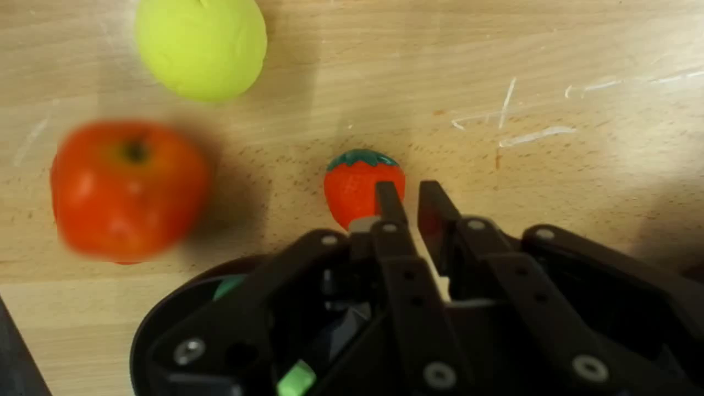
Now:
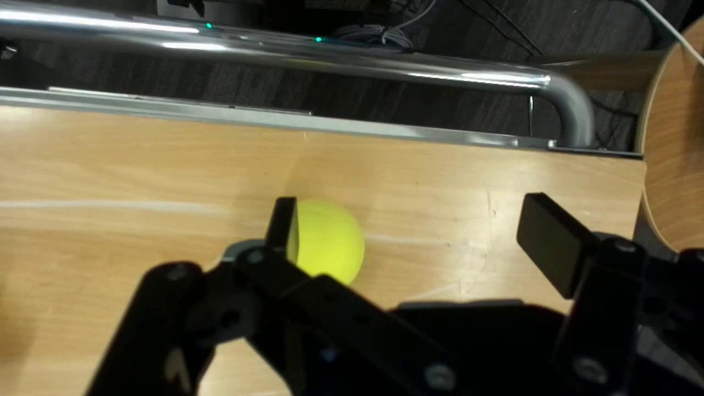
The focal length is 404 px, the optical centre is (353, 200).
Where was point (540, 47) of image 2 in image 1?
out of view
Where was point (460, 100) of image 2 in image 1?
out of view
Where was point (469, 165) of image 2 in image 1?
out of view
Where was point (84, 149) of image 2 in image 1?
out of view
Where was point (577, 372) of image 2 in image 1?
on the gripper
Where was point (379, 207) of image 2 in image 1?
out of view
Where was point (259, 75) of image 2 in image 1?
out of view
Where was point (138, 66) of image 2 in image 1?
out of view
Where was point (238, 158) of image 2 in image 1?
out of view
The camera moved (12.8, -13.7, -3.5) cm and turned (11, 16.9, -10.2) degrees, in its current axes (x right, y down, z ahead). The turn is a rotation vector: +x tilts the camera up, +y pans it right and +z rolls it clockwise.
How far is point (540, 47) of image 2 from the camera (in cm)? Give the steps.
Match in image 1: out of view, so can't triangulate
Depth by eye ≈ 112.8 cm
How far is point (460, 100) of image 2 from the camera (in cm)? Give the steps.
Match in image 1: out of view, so can't triangulate
Depth by eye ≈ 107.7 cm
